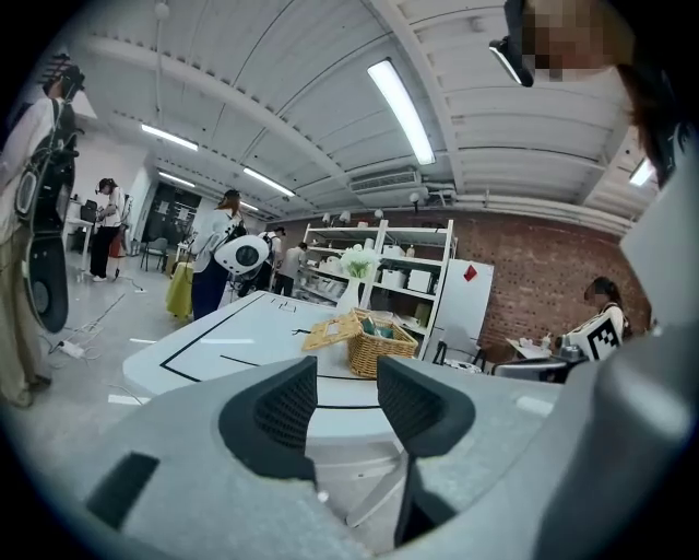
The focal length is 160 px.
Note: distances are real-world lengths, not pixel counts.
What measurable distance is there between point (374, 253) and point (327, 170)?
2.73 m

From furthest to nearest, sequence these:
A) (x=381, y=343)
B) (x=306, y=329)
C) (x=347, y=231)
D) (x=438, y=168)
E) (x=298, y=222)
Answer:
(x=298, y=222) → (x=347, y=231) → (x=438, y=168) → (x=306, y=329) → (x=381, y=343)

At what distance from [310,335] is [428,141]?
204.4cm

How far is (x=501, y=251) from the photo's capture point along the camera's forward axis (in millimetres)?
1949

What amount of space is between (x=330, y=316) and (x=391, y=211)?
314.2cm

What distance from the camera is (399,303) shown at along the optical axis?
8.952ft

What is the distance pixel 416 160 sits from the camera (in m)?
2.06

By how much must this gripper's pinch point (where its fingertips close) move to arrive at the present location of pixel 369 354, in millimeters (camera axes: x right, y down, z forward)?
(33, 108, 206)

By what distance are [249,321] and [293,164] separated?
11.907 ft

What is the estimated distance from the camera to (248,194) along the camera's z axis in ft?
15.12

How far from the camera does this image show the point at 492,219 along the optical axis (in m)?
2.08

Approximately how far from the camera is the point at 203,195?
415.3cm

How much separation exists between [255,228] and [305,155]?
3.88 metres

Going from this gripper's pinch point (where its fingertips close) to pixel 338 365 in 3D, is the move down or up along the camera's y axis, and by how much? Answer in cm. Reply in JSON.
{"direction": "down", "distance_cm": 13.9}

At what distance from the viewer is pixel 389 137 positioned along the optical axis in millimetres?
1836

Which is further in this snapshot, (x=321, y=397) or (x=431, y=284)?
(x=431, y=284)

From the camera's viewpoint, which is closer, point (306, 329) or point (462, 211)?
point (306, 329)

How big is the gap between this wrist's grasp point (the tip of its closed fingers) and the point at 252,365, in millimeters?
238

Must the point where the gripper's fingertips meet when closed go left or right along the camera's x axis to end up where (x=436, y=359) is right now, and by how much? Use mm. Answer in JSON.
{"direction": "right", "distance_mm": 872}

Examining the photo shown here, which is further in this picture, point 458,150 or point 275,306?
point 458,150

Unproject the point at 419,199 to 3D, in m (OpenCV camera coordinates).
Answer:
(1.204, -1.308, 2.551)

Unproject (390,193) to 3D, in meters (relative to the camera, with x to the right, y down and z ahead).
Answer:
(0.720, -1.462, 2.682)

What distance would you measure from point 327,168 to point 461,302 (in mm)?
2977

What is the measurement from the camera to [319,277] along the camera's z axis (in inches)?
121.72

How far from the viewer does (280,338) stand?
0.38 metres

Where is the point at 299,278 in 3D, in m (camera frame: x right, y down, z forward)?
(-1.083, 0.051, 3.505)

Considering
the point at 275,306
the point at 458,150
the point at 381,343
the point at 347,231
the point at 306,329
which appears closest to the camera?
the point at 381,343
